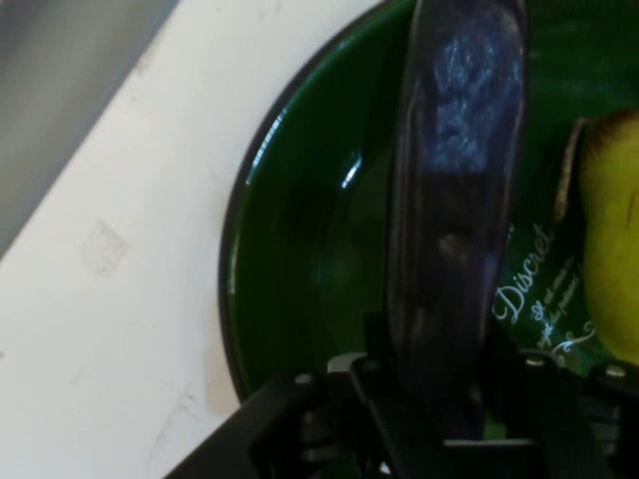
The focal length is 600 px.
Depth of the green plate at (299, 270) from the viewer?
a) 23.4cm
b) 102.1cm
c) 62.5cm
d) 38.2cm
a) 23.4cm
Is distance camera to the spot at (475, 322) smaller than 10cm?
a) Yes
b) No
b) No
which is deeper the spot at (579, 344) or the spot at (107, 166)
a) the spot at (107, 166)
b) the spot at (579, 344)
a) the spot at (107, 166)
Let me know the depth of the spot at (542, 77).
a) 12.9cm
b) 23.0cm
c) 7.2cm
b) 23.0cm
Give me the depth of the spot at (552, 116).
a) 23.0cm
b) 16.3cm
a) 23.0cm
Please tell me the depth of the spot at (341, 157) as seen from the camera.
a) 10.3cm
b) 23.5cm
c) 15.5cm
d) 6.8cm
b) 23.5cm
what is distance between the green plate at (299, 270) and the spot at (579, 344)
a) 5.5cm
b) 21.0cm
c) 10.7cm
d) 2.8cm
c) 10.7cm
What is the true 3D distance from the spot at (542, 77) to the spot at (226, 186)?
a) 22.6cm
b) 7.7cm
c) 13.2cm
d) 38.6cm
c) 13.2cm
